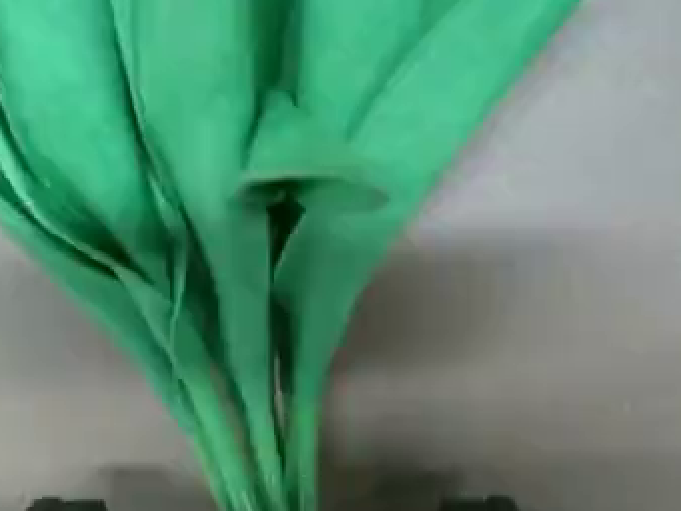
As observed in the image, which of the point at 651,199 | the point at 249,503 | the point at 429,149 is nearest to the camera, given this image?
the point at 429,149

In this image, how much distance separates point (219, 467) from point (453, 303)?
0.217ft

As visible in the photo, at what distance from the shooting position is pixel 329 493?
7.32 inches

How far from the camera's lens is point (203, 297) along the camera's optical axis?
138 millimetres

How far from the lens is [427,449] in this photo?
185 millimetres

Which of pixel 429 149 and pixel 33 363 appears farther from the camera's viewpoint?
pixel 33 363

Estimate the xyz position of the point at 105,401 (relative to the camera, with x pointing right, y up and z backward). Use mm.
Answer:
(-57, -36, -187)

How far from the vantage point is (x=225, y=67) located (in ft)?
0.358

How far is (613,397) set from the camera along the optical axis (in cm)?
18.2

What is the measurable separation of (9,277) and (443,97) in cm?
11.7

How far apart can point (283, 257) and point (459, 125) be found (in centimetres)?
3.8

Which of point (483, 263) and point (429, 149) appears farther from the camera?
point (483, 263)

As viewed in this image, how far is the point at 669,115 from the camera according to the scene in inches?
6.98

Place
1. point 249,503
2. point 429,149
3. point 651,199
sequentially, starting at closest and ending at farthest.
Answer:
point 429,149
point 249,503
point 651,199

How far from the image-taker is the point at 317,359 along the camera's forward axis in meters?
0.149

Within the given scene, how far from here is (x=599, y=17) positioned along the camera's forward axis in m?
0.176

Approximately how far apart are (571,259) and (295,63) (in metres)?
0.087

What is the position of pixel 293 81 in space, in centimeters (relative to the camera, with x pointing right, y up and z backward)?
(-0.8, 2.8, -12.7)

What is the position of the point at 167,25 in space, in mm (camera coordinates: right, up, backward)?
(-24, 31, -106)

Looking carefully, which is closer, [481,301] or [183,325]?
[183,325]

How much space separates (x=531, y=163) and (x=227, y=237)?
83mm

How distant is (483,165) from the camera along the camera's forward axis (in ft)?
0.589

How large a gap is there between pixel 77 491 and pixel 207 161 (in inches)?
4.34
